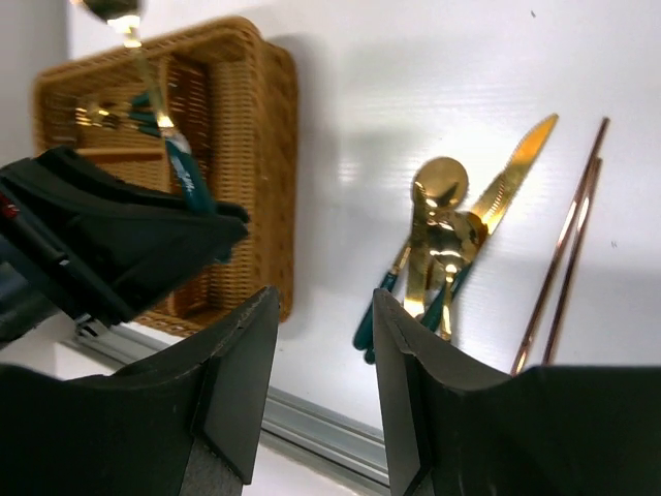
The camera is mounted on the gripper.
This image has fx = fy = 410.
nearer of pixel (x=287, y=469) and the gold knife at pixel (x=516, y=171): The gold knife at pixel (x=516, y=171).
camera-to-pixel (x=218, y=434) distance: 80 millimeters.
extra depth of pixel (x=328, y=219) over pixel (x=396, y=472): 289 millimeters.
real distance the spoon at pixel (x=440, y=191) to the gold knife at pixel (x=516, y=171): 57 millimeters.
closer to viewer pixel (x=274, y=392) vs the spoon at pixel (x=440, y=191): The spoon at pixel (x=440, y=191).
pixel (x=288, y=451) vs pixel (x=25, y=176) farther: Pixel (x=288, y=451).
